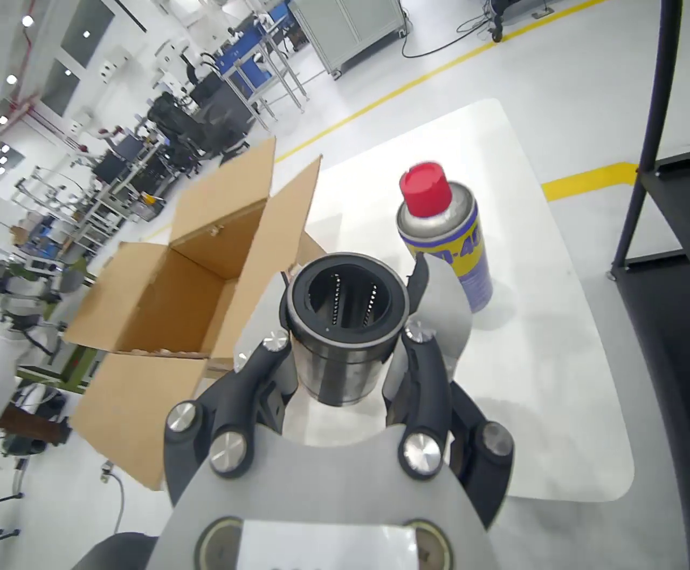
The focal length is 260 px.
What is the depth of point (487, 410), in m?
0.252
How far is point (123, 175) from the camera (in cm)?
428.8
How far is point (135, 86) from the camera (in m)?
4.818
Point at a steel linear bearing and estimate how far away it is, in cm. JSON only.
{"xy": [346, 346], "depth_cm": 9.2}
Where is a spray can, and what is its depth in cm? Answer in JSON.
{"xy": [444, 236], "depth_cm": 19.6}
